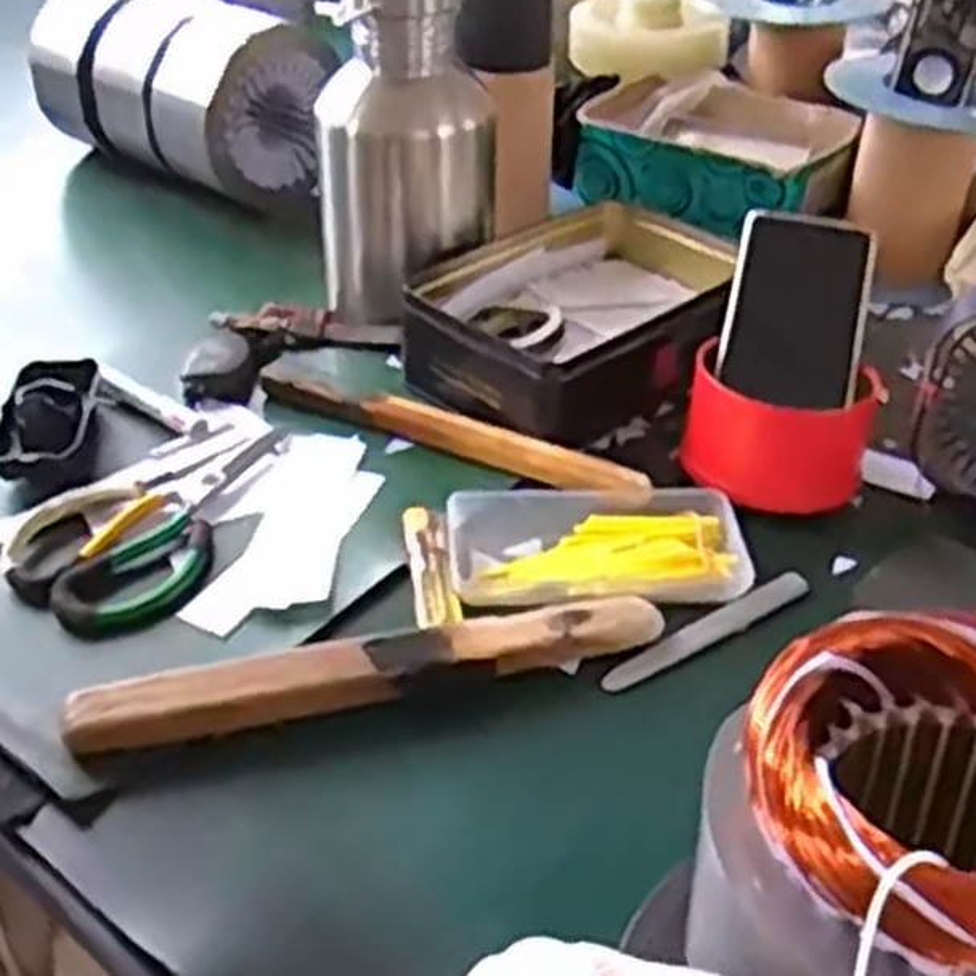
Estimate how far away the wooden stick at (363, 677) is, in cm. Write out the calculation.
Edges: (61, 729), (662, 616)
Actual size parallel to the image plane ≈ 28.4 cm
Size in the image = sqrt((662 - 61)^2 + (729 - 616)^2) = 612 px
Focal length ≈ 1240 px
Depth = focal length * actual size / size in the image = 1240 * 28.4 / 612 = 57.5 cm
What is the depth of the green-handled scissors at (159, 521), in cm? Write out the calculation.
Edges: (16, 529), (274, 448)
Actual size parallel to the image plane ≈ 14.9 cm
Size in the image = sqrt((274 - 16)^2 + (529 - 448)^2) = 270 px
Depth = focal length * actual size / size in the image = 1240 * 14.9 / 270 = 68.4 cm
